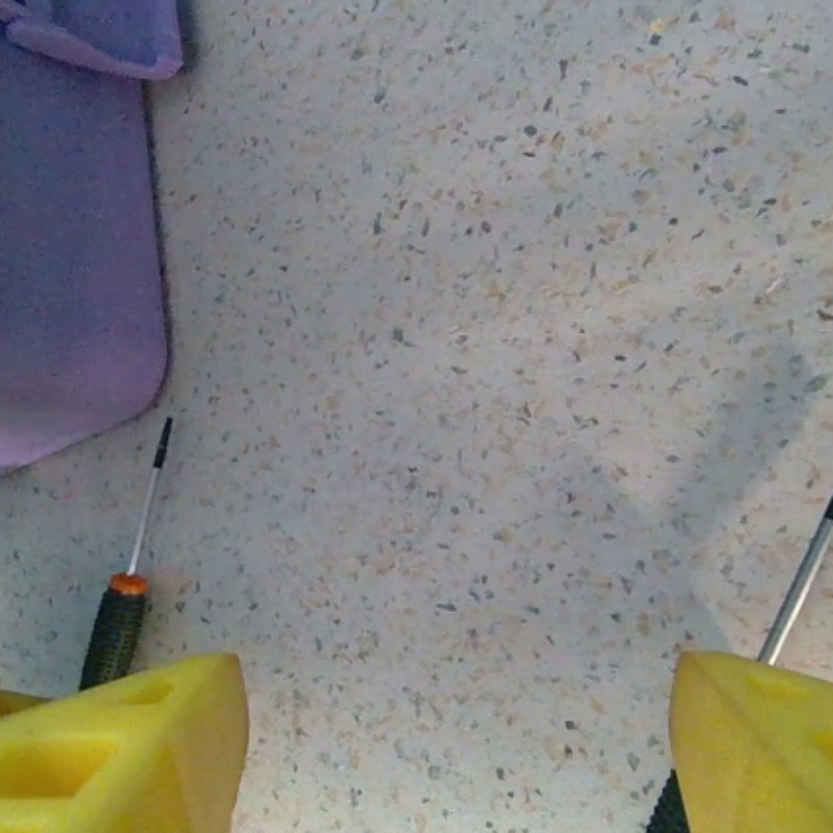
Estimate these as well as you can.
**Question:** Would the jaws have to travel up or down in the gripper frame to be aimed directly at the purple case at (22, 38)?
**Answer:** Up.

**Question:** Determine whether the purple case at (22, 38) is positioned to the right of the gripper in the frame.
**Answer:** Nope.

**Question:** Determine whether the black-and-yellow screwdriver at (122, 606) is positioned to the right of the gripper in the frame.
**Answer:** Nope.

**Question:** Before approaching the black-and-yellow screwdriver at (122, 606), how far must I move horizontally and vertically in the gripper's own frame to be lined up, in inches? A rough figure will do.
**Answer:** 4 in left; 3 in down.

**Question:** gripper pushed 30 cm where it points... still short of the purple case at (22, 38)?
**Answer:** Nope.

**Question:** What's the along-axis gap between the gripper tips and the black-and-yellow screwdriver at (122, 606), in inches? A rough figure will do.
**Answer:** 4 in.

